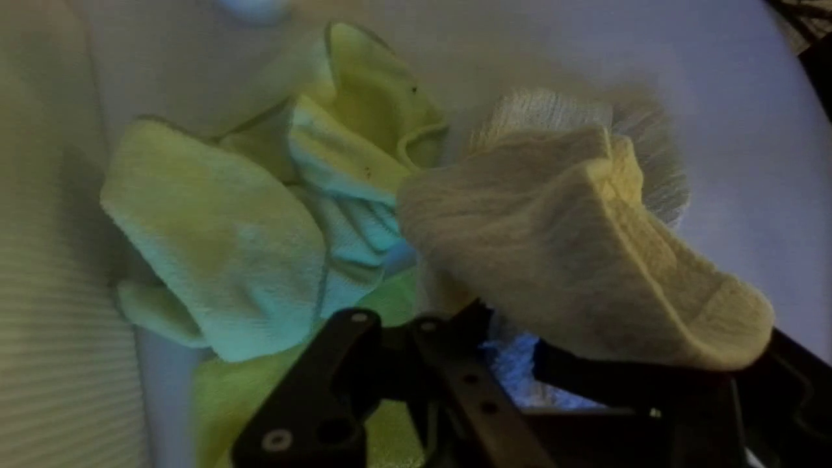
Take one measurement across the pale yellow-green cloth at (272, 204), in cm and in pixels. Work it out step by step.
Actual size ≈ 20.4 cm
Endpoints: (150, 265), (443, 120)
Size in the image = √((443 - 150)² + (265 - 120)²) = 327 px
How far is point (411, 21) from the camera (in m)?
0.35
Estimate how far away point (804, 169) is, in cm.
33.2
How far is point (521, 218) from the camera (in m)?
0.12
